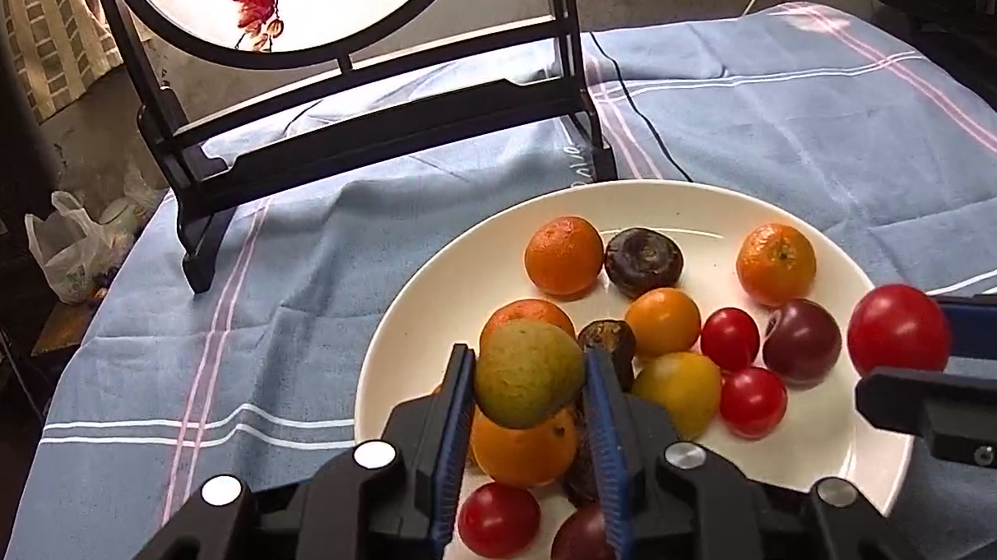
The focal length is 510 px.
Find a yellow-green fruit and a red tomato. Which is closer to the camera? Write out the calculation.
Yellow-green fruit: pixel (527, 368), depth ≈ 10.6 cm
Red tomato: pixel (500, 516), depth ≈ 16.5 cm
Compare the depths: 10.6 < 16.5
Answer: yellow-green fruit
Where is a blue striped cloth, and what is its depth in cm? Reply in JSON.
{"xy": [802, 108], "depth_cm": 40.6}
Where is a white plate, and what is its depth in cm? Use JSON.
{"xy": [441, 309], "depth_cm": 26.7}
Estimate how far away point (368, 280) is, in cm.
32.5
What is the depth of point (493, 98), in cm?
39.1
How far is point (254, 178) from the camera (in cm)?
38.4
